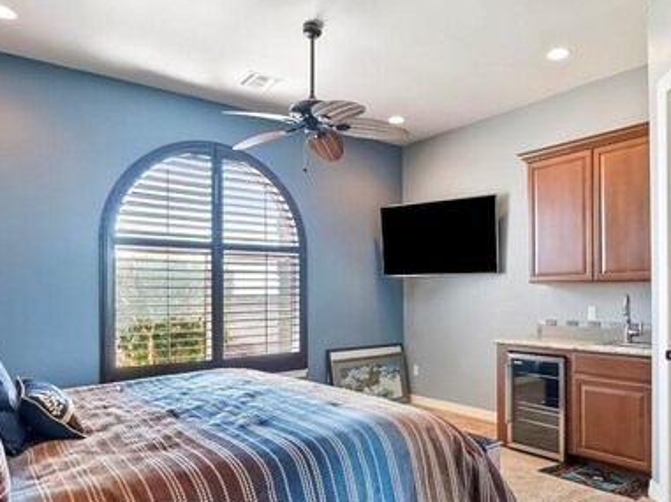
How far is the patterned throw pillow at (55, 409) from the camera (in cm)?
194.4
